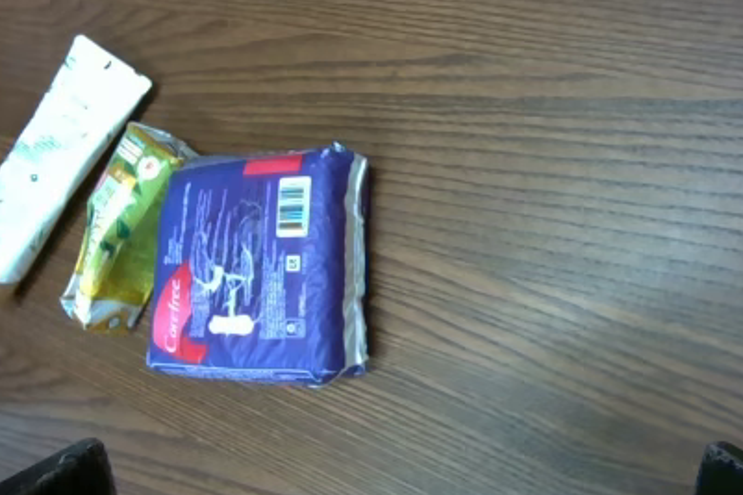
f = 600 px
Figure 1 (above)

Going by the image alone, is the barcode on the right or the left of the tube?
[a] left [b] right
b
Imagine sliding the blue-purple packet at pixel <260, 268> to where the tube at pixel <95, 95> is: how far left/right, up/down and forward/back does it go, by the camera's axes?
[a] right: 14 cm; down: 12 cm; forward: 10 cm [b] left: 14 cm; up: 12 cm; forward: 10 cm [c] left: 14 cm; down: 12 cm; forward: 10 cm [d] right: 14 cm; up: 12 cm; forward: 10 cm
b
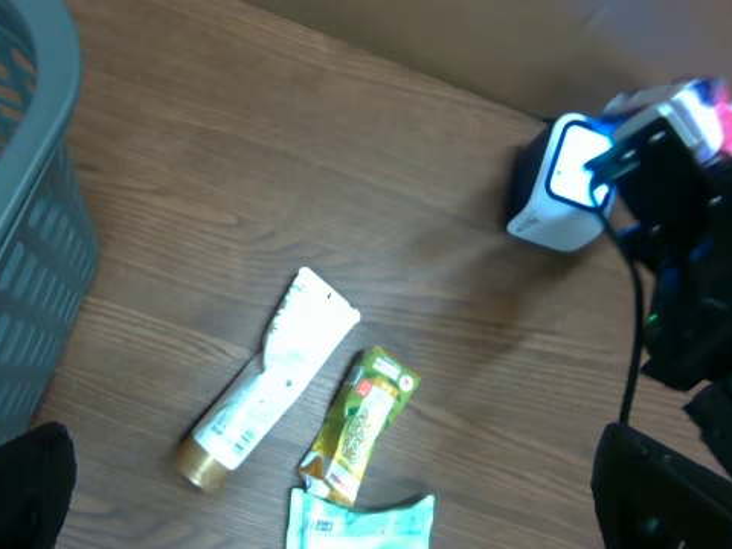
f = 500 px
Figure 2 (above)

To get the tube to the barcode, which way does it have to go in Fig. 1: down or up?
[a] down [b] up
a
